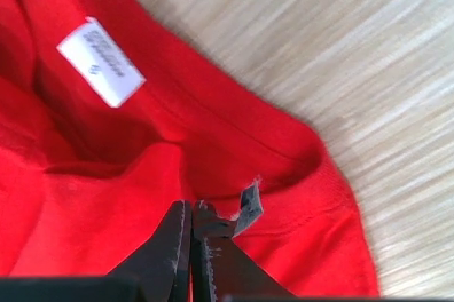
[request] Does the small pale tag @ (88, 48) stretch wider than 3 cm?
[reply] no
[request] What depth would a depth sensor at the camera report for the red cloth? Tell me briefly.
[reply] Somewhere near 22.1 cm.
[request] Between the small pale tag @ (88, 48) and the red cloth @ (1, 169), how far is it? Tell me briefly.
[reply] Estimated: 10.9 cm.
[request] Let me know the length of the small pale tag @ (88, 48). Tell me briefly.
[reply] 2.6 cm or so.
